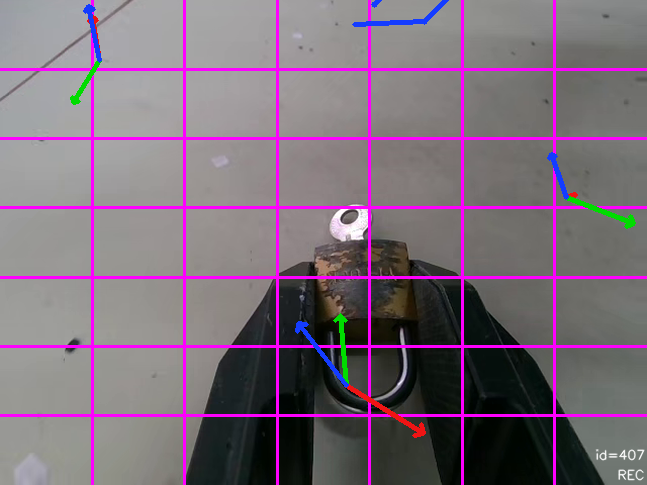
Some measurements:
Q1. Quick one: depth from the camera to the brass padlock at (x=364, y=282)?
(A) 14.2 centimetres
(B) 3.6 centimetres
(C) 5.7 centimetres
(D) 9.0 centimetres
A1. D

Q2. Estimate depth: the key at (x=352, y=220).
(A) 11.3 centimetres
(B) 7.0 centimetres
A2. A

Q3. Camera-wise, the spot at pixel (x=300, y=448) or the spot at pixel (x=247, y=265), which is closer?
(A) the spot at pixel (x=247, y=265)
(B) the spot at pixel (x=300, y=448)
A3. B

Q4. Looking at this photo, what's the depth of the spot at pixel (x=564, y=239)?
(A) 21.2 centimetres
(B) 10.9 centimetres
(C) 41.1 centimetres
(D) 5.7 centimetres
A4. B

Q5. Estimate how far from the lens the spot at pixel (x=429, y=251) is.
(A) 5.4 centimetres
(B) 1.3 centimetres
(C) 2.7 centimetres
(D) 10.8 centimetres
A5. D

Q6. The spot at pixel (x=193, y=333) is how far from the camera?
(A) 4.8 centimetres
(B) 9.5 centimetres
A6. B

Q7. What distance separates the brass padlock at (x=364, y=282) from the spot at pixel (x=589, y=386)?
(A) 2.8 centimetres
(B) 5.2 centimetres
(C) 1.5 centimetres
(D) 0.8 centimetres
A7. B

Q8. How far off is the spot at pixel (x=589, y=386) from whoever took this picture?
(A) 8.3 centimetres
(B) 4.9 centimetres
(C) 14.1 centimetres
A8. A

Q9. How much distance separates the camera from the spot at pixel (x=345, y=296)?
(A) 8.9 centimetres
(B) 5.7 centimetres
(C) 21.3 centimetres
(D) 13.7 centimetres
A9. A

